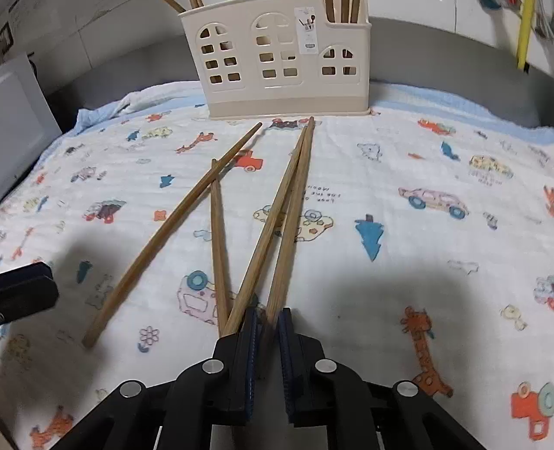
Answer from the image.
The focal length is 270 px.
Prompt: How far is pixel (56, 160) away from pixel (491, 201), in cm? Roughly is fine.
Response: ~60 centimeters

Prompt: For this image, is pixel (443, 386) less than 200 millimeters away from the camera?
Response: yep

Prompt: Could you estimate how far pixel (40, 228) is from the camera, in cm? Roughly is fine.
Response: ~21 centimeters

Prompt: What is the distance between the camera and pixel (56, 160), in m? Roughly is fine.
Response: ~0.34 meters

